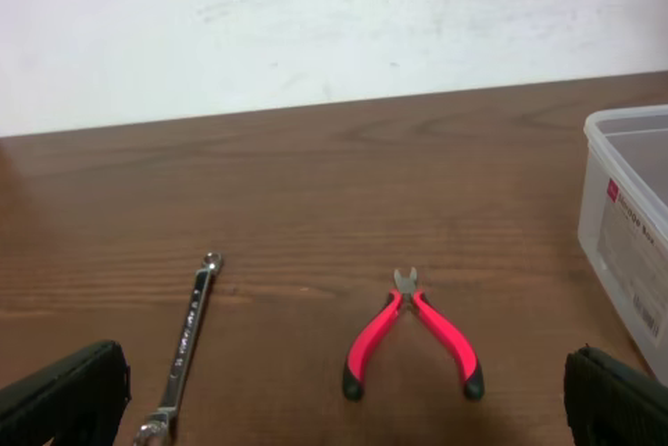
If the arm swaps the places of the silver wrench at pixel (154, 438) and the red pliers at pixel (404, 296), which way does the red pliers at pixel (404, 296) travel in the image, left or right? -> Left
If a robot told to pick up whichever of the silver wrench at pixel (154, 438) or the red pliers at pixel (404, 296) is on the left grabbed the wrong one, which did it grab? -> The red pliers
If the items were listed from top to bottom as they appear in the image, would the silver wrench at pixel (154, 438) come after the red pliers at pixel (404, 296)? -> Yes
